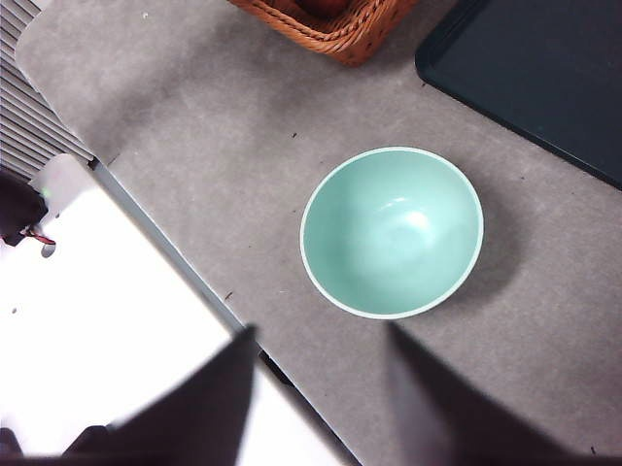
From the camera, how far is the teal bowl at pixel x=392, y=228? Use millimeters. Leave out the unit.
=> 344
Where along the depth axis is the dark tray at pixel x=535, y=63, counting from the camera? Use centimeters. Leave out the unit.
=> 34.7
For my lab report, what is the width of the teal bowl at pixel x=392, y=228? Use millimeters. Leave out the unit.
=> 123
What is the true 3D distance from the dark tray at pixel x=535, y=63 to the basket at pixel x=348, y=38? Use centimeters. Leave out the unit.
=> 14.8
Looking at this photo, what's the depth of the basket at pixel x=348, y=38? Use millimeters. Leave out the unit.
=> 345
